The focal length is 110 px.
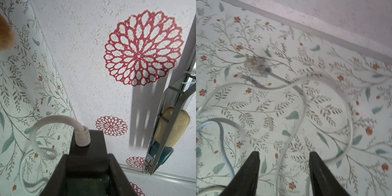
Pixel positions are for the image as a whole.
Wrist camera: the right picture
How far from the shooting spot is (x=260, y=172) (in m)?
0.231

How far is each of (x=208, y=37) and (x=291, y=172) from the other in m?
0.365

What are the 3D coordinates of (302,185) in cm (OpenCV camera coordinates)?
(1.7, 17.1, 23.6)

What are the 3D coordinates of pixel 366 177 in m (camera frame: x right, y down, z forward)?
(0.152, 0.157, 0.251)

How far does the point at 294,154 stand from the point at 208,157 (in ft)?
0.611

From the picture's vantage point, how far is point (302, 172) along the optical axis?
240 millimetres

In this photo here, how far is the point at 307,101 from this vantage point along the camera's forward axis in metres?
0.262

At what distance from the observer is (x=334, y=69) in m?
0.280

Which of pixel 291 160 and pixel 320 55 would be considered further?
pixel 320 55

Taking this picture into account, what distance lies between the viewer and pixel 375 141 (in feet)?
0.866

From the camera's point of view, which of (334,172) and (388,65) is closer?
(334,172)

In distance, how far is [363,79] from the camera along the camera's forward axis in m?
0.283

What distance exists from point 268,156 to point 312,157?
0.179 m

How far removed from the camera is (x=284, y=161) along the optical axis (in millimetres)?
239

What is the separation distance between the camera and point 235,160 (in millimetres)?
228

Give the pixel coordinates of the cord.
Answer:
(303, 109)

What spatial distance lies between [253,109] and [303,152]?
0.143 meters
